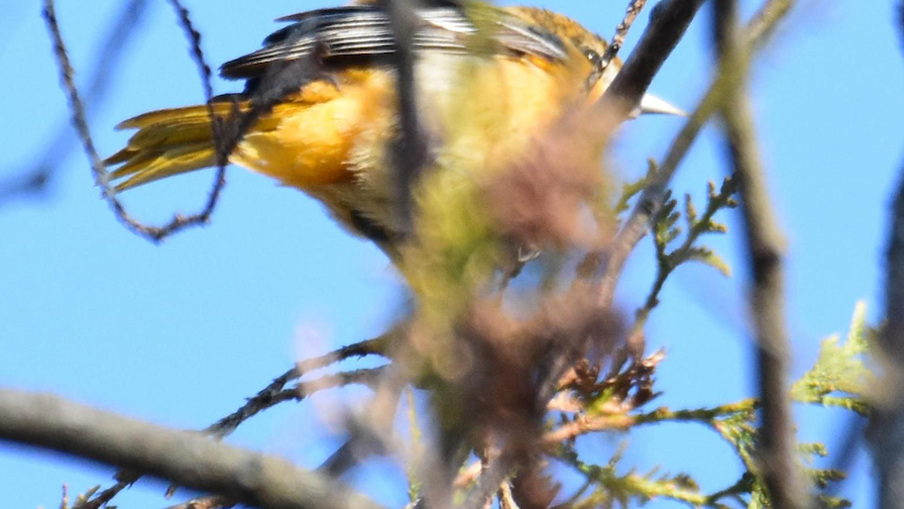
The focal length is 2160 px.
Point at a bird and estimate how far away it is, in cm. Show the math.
Pixel: (353, 102)
Edge pixels: (106, 161), (619, 64)
Apparent span = √((619 − 106)² + (161 − 64)²) = 522 px
True span ≈ 14.7 cm
Distance from the camera = focal length × true span / apparent span = 2160 × 14.7 / 522 = 60.8 cm
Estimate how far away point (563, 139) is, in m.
0.32
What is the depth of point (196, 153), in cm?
62.2
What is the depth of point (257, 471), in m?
0.32
